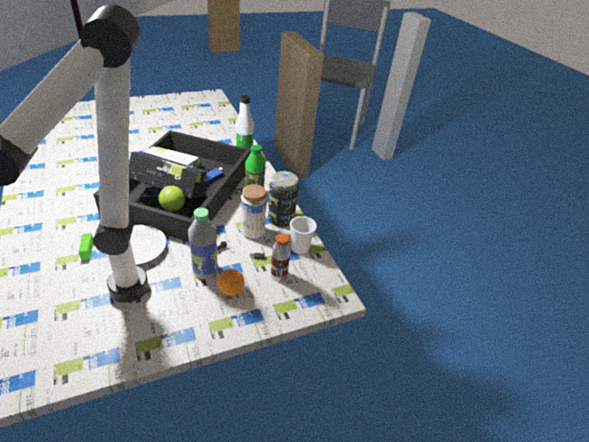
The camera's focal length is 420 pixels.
In camera coordinates, the jar at <282, 198> has a depth of one thousand one hundred twenty millimetres.
Taking depth into account, the jar at <282, 198> and the cup at <301, 238> are one hundred twenty-seven millimetres apart.
The actual distance between the bottle at <203, 245> and the point at <219, 222> is close to two hundred forty-three millimetres.
The estimated depth of the bottle at <203, 245> from the camera is nine hundred forty-eight millimetres.
Looking through the camera, the cup at <301, 238> is about one thousand seventy-two millimetres away.
